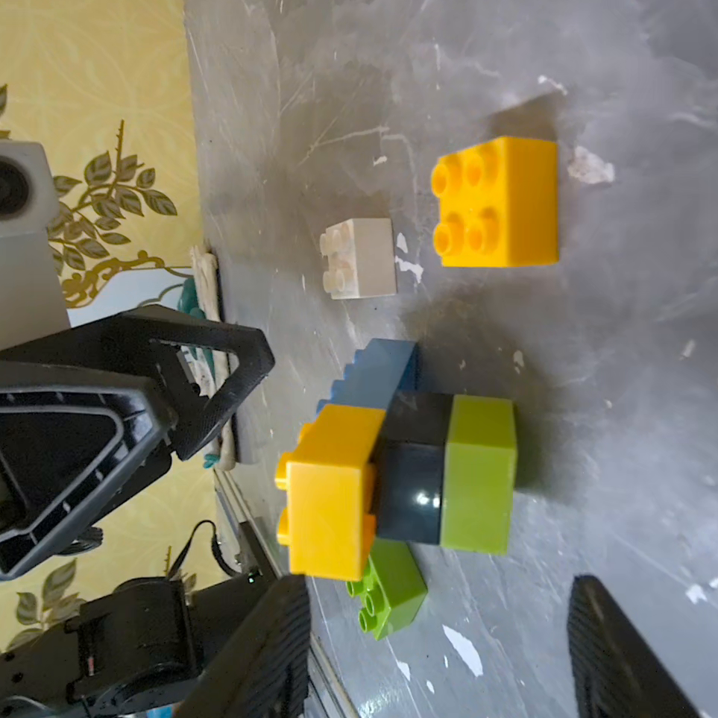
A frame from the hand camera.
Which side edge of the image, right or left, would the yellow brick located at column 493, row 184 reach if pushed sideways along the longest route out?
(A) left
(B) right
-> A
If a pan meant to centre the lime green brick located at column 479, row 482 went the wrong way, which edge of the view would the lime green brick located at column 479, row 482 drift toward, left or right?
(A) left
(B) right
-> B
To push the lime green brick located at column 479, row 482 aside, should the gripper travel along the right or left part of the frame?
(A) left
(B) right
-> B
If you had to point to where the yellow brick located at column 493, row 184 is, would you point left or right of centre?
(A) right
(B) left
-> A
